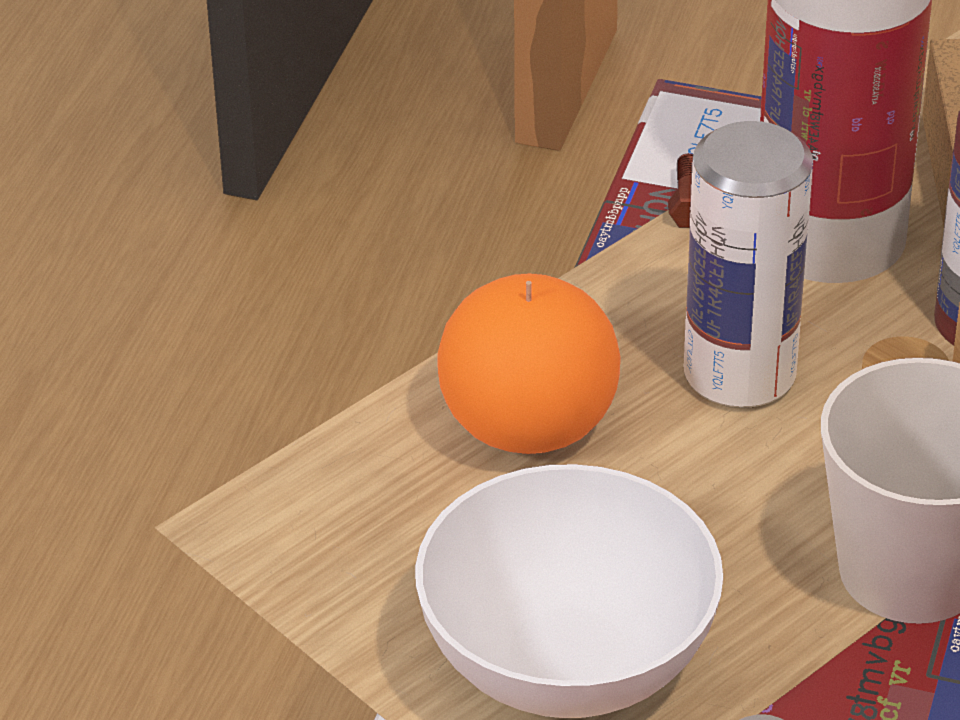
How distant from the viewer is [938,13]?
315.8 centimetres

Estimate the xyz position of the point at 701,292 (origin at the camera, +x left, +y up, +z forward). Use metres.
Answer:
(-0.101, 0.031, 1.378)

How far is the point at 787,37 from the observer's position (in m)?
1.404

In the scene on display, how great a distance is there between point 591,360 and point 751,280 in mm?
81

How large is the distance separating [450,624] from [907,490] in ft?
0.716

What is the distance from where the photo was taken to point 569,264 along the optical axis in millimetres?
2863

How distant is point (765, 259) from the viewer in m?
1.352

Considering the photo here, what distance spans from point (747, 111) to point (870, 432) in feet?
1.015

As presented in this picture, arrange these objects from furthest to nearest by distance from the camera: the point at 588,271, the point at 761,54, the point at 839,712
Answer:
the point at 761,54 > the point at 588,271 > the point at 839,712

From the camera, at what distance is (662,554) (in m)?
1.309

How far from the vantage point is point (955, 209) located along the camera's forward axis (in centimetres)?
140.3

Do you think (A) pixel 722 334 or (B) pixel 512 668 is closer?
(B) pixel 512 668

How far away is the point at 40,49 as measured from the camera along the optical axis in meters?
3.129

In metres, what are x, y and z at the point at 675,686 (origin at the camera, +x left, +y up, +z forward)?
(-0.083, -0.139, 1.288)

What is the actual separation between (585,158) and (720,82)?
0.610ft

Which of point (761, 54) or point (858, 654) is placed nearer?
point (858, 654)

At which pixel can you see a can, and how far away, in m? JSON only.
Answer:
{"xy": [746, 263], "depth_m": 1.353}

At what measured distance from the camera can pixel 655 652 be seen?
4.239 ft
